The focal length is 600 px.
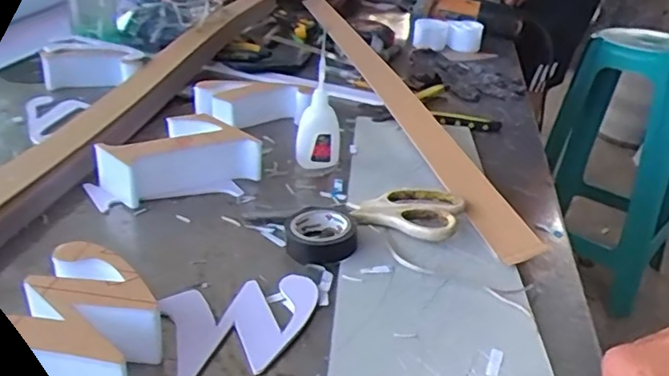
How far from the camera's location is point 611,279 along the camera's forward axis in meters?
1.60

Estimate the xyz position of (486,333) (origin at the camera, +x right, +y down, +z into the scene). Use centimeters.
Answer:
(10.2, 9.7, 40.3)

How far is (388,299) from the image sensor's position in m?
0.43

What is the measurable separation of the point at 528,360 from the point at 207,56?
62.6 cm

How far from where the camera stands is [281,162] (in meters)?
0.62

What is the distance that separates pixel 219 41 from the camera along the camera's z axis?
877 mm

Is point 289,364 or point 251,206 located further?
point 251,206

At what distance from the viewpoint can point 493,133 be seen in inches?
28.84

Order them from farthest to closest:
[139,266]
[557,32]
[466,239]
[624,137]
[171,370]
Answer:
[624,137] > [557,32] > [466,239] > [139,266] > [171,370]

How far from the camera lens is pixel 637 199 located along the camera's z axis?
1601 millimetres

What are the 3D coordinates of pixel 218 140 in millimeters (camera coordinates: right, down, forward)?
(-107, -44, 554)

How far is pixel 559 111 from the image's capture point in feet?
5.32

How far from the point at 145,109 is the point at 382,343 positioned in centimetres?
41.1

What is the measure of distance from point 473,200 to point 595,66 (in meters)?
1.15

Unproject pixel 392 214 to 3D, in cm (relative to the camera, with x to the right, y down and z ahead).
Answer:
(4.9, 2.3, 51.1)

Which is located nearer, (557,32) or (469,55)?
(469,55)

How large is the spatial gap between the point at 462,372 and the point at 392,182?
0.26 meters

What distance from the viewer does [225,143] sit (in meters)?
0.55

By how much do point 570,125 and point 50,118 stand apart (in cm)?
135.9

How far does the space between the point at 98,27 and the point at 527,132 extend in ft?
1.90

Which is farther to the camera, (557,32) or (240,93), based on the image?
(557,32)

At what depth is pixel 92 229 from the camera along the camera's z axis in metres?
0.48

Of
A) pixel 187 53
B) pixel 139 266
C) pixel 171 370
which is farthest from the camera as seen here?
pixel 187 53
